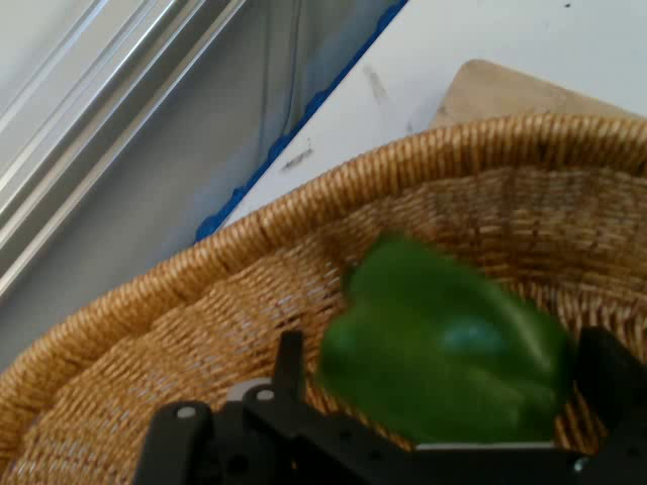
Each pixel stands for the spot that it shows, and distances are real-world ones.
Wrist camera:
how far away is the spot at (51, 237) from the spot at (421, 151)
A rough figure will do. Tell me briefly.
=> roughly 0.30 m
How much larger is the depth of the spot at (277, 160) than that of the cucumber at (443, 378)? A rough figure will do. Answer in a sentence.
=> I'd need a view that shows the cucumber, and this one doesn't.
Check if the spot at (122, 396) is closer to camera than the spot at (432, 364).
=> No.
Is it the pepper at (445, 355) or the spot at (265, 45) that's closer to the camera? Answer in a sentence.
=> The pepper at (445, 355) is closest.
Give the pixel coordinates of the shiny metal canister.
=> I can't answer that: there isn't a shiny metal canister in the photo.
